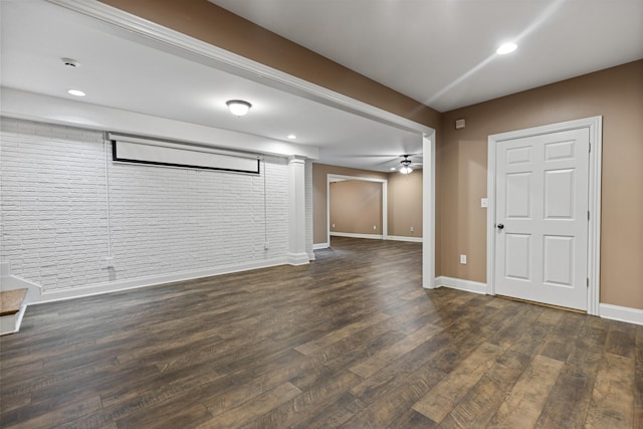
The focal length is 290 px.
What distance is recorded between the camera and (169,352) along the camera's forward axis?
2396mm

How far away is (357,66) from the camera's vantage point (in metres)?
2.92

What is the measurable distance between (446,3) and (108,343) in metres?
3.85

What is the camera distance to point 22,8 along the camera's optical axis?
1956 mm

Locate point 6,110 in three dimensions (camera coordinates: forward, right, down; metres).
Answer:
(3.33, -3.63, -1.20)

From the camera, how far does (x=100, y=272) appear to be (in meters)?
4.11

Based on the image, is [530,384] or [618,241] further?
[618,241]

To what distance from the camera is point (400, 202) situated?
1052 centimetres

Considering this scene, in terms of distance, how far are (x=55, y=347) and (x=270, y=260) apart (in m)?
3.76

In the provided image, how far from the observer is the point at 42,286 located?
12.2ft

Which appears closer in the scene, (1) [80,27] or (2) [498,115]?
(1) [80,27]

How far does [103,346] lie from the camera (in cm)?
251

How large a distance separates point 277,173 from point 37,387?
4.80 meters

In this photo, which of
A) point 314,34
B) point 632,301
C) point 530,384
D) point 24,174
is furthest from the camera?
point 24,174

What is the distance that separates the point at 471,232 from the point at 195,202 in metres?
4.42

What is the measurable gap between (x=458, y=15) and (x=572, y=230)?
2.66 m

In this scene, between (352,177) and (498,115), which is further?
(352,177)

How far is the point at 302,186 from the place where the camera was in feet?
20.5

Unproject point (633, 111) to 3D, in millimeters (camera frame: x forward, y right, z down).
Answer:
(2873, 3102, -1029)

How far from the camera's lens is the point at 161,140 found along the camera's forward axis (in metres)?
4.60

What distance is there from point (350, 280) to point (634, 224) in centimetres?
339

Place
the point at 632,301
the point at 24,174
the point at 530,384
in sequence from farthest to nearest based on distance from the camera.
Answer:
the point at 24,174 → the point at 632,301 → the point at 530,384

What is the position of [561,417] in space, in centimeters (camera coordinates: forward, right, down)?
(162, 134, 114)
